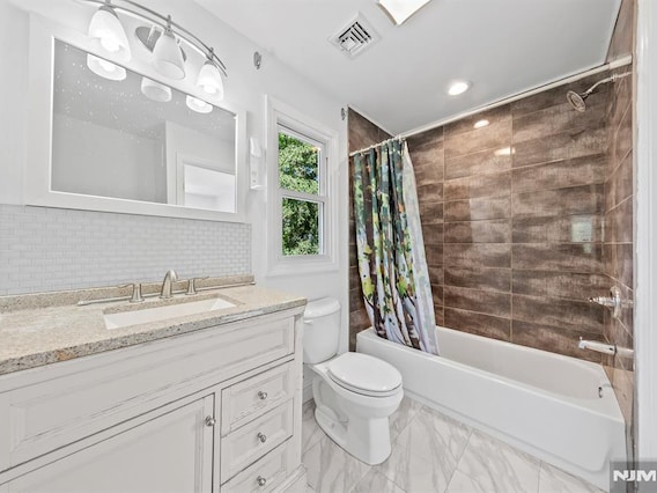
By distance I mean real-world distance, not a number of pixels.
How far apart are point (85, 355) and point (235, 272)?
85 cm

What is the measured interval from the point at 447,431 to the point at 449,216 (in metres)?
1.66

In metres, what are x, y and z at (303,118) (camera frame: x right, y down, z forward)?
(-0.19, -0.90, 1.75)

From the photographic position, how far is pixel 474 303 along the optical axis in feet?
7.46

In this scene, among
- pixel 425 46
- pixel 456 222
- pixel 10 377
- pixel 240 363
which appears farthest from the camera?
pixel 456 222

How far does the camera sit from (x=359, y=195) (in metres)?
2.08

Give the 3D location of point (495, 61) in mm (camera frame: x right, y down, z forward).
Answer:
(1061, -1188, 1687)

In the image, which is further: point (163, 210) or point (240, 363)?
point (163, 210)

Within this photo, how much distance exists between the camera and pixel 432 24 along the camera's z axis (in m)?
1.39

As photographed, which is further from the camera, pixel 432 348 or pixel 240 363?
pixel 432 348

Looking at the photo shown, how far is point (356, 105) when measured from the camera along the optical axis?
7.00ft

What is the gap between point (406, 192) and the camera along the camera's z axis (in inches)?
73.2

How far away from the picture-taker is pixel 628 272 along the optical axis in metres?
1.19

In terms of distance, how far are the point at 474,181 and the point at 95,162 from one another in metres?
2.56

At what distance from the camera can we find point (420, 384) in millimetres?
1783

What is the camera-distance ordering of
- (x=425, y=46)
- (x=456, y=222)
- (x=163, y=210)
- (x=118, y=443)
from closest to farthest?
(x=118, y=443), (x=163, y=210), (x=425, y=46), (x=456, y=222)

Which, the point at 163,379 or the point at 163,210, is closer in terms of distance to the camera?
the point at 163,379

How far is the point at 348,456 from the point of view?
4.47ft

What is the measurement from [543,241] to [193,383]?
93.4 inches

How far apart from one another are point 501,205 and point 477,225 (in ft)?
0.74

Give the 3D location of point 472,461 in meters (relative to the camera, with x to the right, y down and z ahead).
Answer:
(0.74, 1.12, 1.36)

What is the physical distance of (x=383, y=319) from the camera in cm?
205

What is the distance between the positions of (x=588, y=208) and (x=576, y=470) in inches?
60.3
